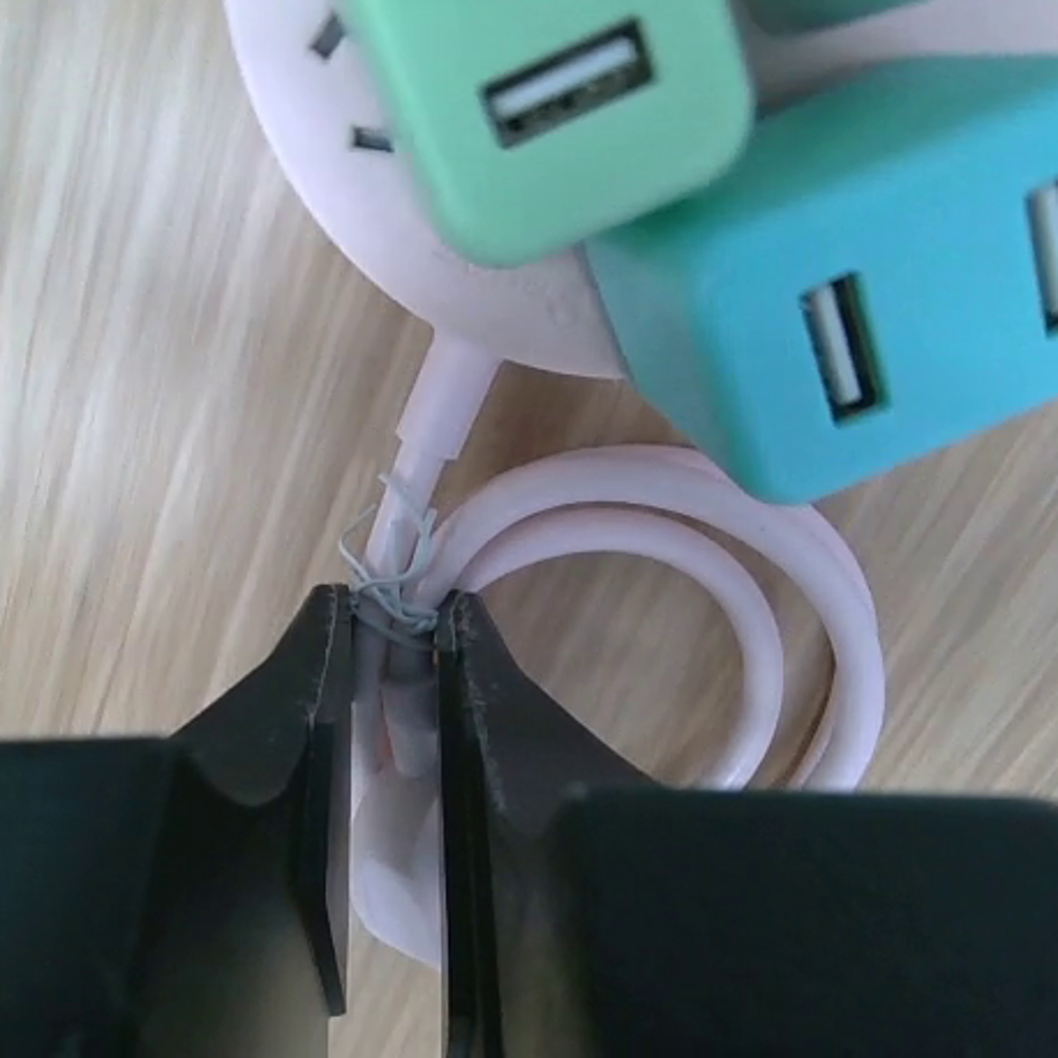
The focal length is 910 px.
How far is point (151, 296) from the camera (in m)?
0.144
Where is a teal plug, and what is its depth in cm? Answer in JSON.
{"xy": [564, 88], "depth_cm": 6.7}
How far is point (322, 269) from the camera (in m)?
0.142
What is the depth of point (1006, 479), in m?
0.156
